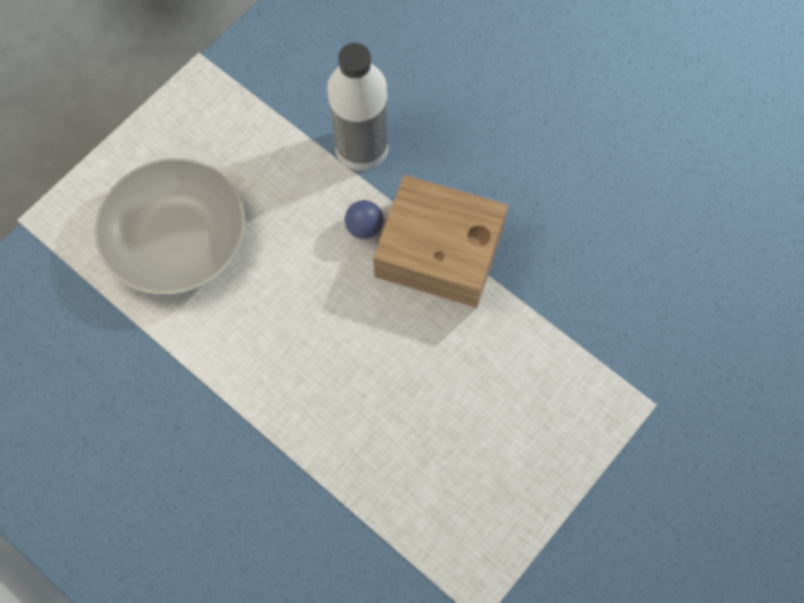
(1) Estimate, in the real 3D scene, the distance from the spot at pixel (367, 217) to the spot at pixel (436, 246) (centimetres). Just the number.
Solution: 7.7
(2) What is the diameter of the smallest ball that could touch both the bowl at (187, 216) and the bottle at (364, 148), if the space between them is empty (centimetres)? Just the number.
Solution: 11.2
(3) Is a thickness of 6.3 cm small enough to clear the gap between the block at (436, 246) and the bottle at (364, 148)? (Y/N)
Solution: N.
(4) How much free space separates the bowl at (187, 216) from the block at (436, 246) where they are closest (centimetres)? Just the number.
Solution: 13.2
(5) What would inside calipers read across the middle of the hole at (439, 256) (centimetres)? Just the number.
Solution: 1.1
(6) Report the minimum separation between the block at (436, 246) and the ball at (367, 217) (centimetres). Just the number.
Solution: 0.7
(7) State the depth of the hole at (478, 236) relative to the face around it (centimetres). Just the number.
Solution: 1.0
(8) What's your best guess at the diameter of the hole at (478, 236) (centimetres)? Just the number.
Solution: 2.3
